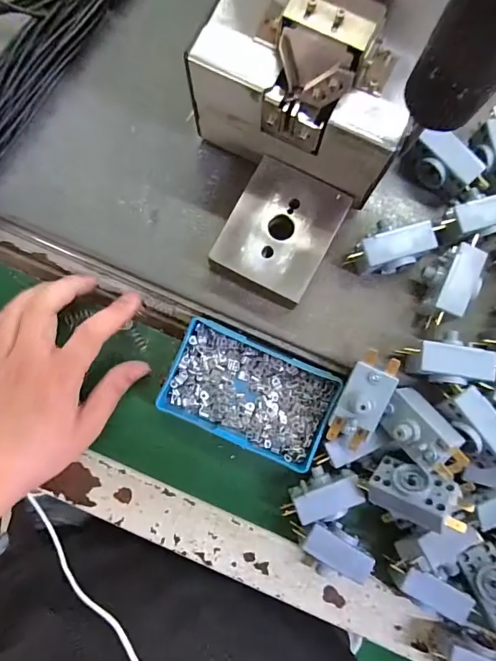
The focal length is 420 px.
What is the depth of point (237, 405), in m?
0.29
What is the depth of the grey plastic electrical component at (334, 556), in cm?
29.1
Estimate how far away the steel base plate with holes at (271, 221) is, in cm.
28.8
